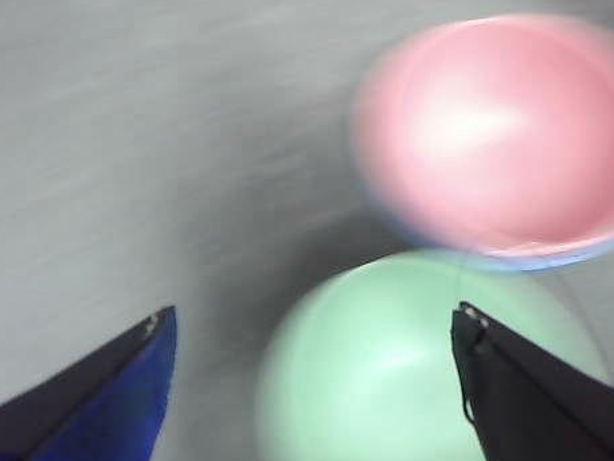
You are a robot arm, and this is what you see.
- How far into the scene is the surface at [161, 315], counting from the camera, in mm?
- 125 millimetres
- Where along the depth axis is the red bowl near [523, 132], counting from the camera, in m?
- 0.386 metres
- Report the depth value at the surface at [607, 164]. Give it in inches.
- 13.9 inches
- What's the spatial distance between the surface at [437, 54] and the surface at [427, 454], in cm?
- 23.6 centimetres
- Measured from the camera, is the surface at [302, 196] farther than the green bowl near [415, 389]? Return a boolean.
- True
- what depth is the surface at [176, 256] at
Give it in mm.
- 429 millimetres
